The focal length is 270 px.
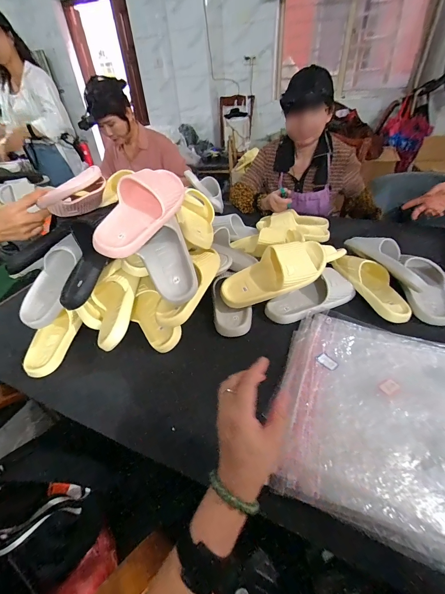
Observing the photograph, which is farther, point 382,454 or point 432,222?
point 432,222

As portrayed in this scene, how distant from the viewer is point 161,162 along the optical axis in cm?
145.5

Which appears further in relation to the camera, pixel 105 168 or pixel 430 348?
pixel 105 168

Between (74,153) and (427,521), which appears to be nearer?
(427,521)

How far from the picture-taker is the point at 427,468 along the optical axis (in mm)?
387

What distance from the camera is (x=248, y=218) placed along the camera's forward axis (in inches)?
43.77

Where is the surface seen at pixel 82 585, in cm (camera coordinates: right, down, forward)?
(-27.1, 55.9, 53.0)

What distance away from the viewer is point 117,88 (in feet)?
4.192

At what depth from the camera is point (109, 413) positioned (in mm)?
508

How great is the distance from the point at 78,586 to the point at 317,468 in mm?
538

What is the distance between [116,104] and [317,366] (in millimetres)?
1443

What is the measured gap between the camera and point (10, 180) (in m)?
1.209

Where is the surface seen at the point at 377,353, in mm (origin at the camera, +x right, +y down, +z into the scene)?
(295, 108, 521)

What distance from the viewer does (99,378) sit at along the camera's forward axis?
0.540 metres

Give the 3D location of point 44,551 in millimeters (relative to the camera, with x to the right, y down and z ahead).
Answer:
(-347, 498, 534)

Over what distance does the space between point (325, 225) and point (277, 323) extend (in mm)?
508

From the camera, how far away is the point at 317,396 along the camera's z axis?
1.556 feet

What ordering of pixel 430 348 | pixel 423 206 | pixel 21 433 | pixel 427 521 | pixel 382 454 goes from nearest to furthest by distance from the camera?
pixel 427 521, pixel 382 454, pixel 430 348, pixel 423 206, pixel 21 433

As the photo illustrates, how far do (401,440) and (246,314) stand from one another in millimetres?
364

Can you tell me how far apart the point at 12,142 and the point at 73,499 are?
1.977 m

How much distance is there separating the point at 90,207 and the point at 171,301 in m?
0.269

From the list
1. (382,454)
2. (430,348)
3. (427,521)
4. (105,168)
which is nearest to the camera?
(427,521)

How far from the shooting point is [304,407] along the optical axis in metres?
0.458
